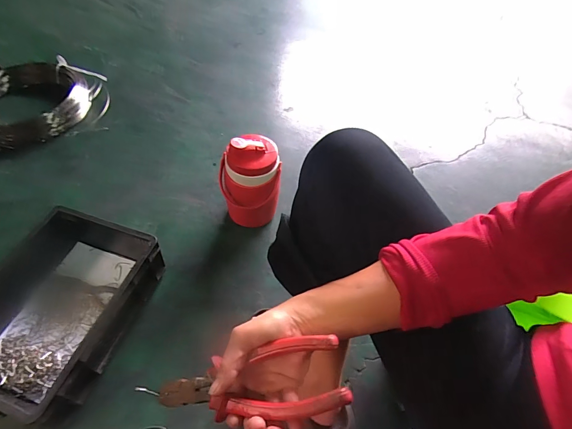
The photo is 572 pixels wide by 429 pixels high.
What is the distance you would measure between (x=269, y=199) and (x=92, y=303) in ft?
1.387

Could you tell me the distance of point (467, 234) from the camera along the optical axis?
32.3 cm

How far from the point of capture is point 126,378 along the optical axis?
0.558 m

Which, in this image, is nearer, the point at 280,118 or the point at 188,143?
the point at 188,143

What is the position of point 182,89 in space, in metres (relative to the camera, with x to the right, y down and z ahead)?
(-0.376, -0.452, 1.157)

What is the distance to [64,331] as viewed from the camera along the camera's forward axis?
0.601 metres

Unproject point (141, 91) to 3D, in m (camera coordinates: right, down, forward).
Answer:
(-0.515, -0.438, 1.129)

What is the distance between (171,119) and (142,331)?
704 millimetres

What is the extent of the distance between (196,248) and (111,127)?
0.575 m

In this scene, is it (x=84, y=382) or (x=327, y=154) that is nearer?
(x=327, y=154)

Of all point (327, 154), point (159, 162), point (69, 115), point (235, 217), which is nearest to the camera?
point (327, 154)

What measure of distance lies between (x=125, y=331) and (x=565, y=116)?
1.671 meters

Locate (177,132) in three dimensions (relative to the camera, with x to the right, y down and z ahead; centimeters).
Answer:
(-34.3, -25.6, 100.4)

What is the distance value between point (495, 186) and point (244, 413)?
0.975 meters

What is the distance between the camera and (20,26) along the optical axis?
4.267ft

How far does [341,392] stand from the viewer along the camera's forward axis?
0.280 meters

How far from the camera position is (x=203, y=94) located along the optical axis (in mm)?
1156

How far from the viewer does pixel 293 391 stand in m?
0.319

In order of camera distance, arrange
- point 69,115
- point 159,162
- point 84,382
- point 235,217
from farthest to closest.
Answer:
1. point 69,115
2. point 159,162
3. point 235,217
4. point 84,382

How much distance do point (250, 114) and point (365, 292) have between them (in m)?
0.922

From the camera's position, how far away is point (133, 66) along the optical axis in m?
1.226

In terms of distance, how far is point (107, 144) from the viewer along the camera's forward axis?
0.961m

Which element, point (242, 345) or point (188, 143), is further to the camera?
point (188, 143)
